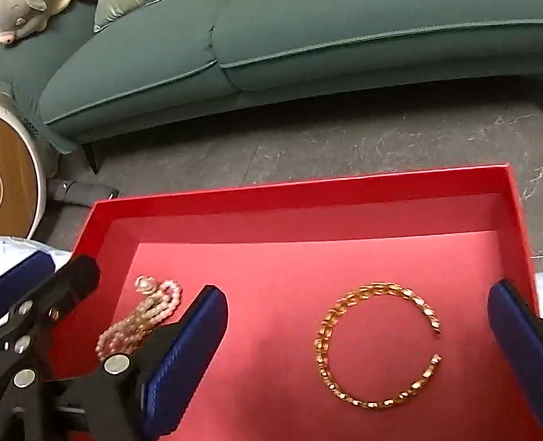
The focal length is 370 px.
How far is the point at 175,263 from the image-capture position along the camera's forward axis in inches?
9.26

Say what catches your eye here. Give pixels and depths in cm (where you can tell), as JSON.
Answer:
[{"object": "red tray", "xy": [295, 195], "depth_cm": 18.4}, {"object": "gold chain bracelet", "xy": [379, 346]}]

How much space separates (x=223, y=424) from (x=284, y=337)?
0.06m

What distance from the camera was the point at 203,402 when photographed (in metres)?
0.17

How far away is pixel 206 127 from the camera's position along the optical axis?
44.55 inches

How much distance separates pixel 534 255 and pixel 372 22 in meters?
0.47

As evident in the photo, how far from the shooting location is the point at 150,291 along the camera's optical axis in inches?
8.73

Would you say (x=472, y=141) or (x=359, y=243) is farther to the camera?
(x=472, y=141)

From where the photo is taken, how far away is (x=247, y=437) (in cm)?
15.6

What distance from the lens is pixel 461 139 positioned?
0.71 m

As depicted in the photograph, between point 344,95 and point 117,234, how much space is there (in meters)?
0.86

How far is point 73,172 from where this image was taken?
1.33m

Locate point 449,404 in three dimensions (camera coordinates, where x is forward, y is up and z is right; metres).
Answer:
(0.128, -0.080, 0.069)

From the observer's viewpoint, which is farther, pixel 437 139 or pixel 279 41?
pixel 437 139

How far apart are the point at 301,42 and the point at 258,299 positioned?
20.39 inches

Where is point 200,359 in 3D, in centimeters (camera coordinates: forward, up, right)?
(10.2, -4.0, -2.2)

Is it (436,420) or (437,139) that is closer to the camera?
(436,420)

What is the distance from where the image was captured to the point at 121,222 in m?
0.24
